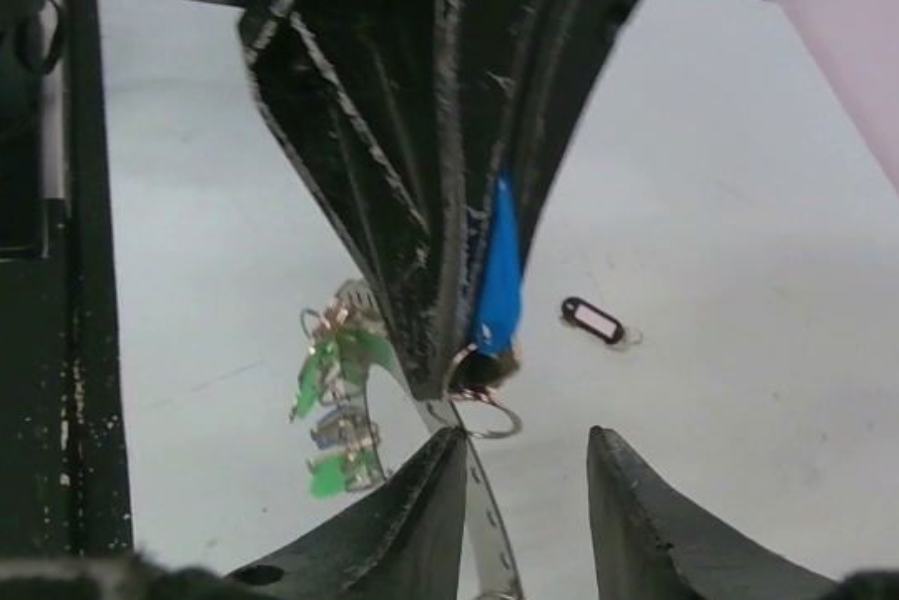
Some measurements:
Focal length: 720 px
**Question:** Point to a small black tag, then give the depth in inches.
**Answer:** (x=597, y=321), 19.9 inches

